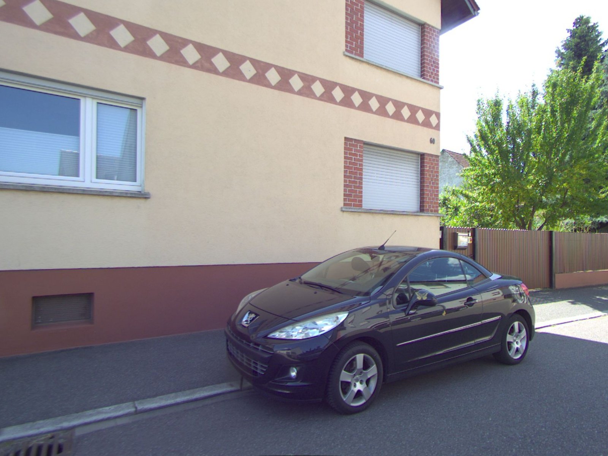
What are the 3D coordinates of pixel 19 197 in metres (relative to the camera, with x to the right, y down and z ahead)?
(-3.34, -0.34, 4.36)

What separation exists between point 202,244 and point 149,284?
913 millimetres

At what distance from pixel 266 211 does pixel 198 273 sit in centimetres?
146

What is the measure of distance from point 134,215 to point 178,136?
1.26 m

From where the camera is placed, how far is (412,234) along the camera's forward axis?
809 cm

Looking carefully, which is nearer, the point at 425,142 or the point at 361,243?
the point at 361,243

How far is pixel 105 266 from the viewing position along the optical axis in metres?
4.89

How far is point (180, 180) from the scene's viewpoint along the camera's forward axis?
5387mm

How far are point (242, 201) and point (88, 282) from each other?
239cm

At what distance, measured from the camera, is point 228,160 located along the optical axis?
5.79 metres

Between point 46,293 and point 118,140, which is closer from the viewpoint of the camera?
point 46,293

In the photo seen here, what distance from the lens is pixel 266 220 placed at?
618 cm

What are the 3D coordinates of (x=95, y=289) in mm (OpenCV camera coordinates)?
(-2672, 757, 4758)

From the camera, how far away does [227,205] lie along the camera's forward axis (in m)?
5.79

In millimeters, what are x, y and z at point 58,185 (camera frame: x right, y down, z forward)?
(-3027, -506, 4596)

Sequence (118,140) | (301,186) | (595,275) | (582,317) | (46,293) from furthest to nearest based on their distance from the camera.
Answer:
1. (595,275)
2. (582,317)
3. (301,186)
4. (118,140)
5. (46,293)

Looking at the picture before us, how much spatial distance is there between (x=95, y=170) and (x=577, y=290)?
38.9ft

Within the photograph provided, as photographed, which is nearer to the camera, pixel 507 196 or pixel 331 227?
pixel 331 227

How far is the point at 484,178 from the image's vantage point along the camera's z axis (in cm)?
1227

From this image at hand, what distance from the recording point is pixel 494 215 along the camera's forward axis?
12.9 metres

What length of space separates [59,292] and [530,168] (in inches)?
520

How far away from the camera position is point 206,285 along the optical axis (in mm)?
5576

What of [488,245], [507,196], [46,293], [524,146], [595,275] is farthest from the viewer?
[595,275]
